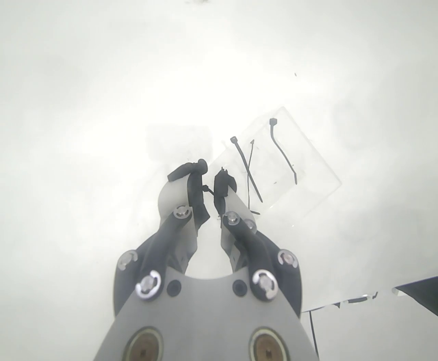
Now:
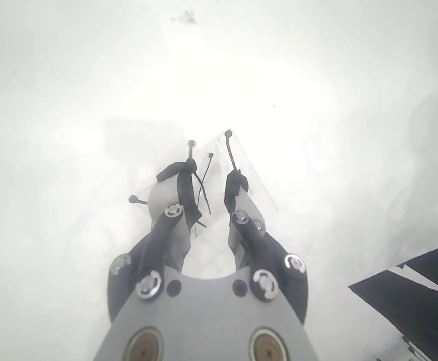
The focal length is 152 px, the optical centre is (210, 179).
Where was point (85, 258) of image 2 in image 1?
[124, 231]
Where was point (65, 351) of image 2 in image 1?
[113, 312]
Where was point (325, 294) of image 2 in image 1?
[372, 290]
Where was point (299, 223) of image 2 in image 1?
[334, 205]
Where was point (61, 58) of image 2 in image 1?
[99, 57]
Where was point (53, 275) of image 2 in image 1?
[101, 244]
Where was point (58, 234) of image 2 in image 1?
[103, 208]
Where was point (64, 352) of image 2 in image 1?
[112, 313]
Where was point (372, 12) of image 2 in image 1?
out of view
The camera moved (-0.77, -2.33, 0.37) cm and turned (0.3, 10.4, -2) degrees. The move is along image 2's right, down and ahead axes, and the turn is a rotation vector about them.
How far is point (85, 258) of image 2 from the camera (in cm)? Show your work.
In image 1: (124, 231)
Lens distortion: small
Without the rotation = (124, 231) rotated by (-0.3, -10.4, 2) degrees = (81, 235)
Parallax in y = 235 - 258 = -23 px
Pixels from centre = 235 - 179 = 56 px
Depth = (focal length * move down - pixels from centre * move ahead) / parallax = (152 * (-2.33) - 56 * 0.37) / (-23) = (-354.16 - 20.72) / (-23) = -374.88 / (-23) = 16.3 cm
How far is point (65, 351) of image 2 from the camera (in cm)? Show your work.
In image 1: (113, 312)
Lens distortion: small
Without the rotation = (113, 312) rotated by (-0.3, -10.4, 2) degrees = (62, 330)
Parallax in y = 330 - 351 = -21 px
Pixels from centre = 330 - 179 = 151 px
Depth = (focal length * move down - pixels from centre * move ahead) / parallax = (152 * (-2.33) - 151 * 0.37) / (-21) = (-354.16 - 55.87) / (-21) = -410.03 / (-21) = 19.5 cm
